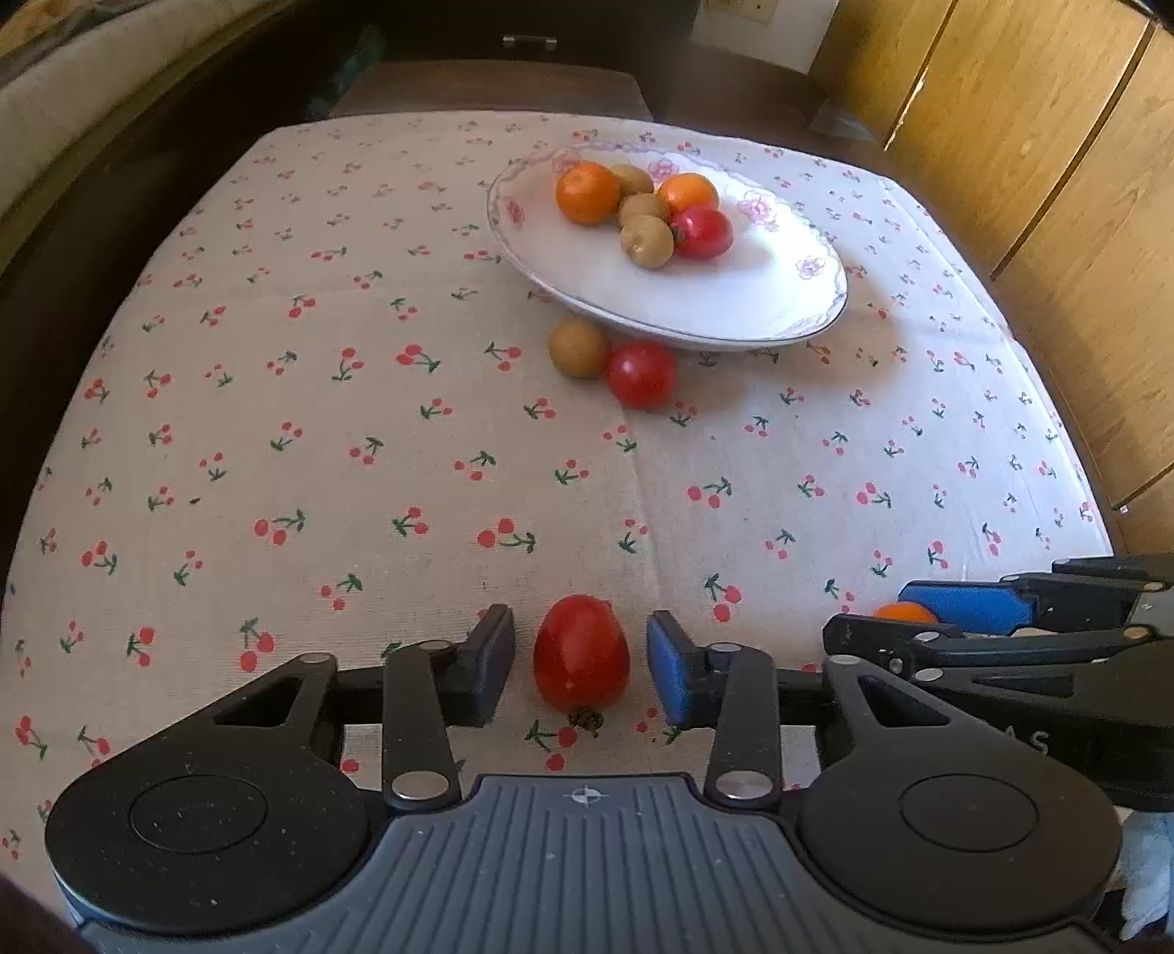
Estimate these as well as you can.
Compared with the orange at (588, 187), does the red tomato at (580, 647) have more room between it and the photo's bottom edge?
1) no
2) yes
=> 1) no
Someone ordered these by distance from the lens, farthest first: the orange at (588, 187), then the red tomato at (580, 647). Is that correct or wrong?
1) correct
2) wrong
=> 1) correct
